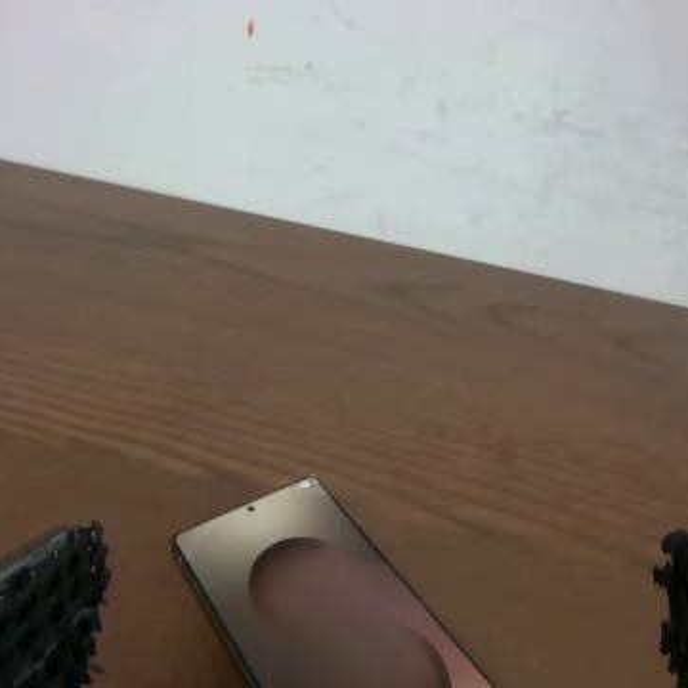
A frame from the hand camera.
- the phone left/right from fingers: 30 mm left.
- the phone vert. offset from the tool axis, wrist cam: 143 mm down.
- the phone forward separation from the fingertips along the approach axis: 109 mm.
